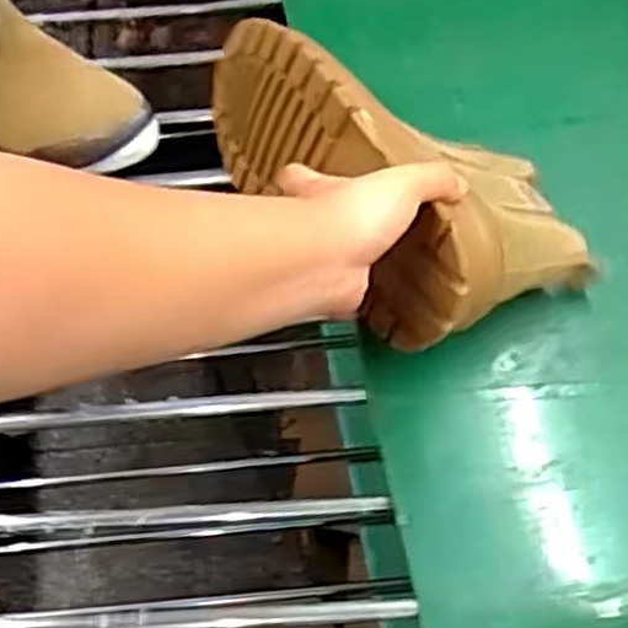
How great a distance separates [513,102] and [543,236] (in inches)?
7.90

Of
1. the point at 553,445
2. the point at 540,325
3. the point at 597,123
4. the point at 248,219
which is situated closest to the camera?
the point at 248,219

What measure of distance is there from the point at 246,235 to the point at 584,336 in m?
0.291

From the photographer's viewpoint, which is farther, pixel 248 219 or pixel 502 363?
pixel 502 363

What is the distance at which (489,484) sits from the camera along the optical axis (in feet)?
1.803

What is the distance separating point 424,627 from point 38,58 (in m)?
0.479

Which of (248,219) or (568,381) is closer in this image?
(248,219)

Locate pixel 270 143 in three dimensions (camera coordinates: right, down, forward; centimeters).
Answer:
(-3.3, -11.6, 64.4)

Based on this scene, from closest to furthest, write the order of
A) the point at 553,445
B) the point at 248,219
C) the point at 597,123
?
the point at 248,219 → the point at 553,445 → the point at 597,123

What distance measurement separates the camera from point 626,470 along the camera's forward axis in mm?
564

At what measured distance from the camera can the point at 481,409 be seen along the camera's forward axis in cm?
58.2

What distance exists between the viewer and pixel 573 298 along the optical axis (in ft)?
2.102

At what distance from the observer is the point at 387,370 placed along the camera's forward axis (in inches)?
23.52

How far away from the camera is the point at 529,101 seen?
770 mm

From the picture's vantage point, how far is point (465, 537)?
1.736 feet

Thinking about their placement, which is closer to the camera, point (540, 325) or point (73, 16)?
point (540, 325)

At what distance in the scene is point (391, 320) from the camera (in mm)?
569

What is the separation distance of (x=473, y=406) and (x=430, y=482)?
0.200 feet

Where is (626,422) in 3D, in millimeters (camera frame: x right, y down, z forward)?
(187, 70, 583)

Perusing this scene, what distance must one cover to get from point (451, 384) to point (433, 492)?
7.8 centimetres

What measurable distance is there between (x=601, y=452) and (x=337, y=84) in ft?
0.907

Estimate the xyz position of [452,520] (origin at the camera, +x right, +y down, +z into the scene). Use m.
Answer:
(0.080, 0.124, 0.535)

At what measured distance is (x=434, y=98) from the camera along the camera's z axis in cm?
77.5
